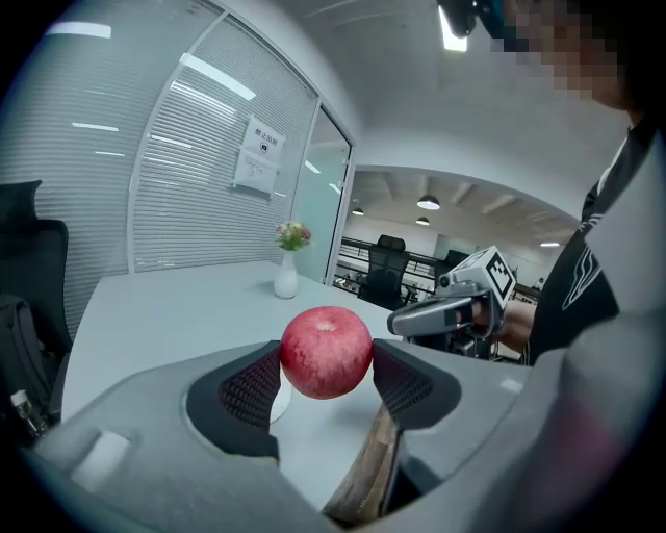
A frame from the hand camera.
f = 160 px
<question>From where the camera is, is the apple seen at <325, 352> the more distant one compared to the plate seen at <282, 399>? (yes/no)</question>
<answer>No.</answer>
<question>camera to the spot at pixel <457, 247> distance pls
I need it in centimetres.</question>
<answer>393.0 centimetres.</answer>
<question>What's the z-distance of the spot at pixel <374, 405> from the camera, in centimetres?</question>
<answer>24.8 centimetres.</answer>
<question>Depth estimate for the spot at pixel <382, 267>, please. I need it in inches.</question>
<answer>74.8 inches.</answer>
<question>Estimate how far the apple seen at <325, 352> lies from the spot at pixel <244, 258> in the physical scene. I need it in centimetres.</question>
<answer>116.0 centimetres.</answer>
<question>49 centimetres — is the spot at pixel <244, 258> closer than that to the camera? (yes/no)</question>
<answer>No.</answer>
